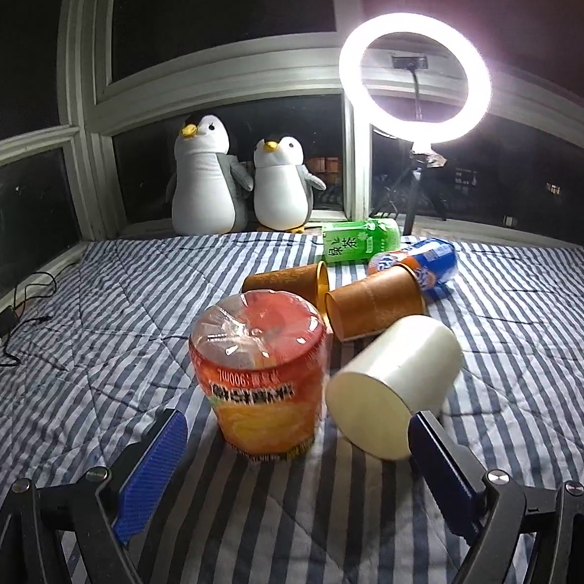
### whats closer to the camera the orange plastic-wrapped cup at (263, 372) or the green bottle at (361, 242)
It's the orange plastic-wrapped cup.

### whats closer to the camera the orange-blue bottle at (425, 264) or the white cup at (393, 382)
It's the white cup.

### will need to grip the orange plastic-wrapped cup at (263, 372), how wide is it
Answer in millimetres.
Looks like 79 millimetres.

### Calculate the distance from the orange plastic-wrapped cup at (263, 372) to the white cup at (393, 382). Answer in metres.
Best guess: 0.078 metres.

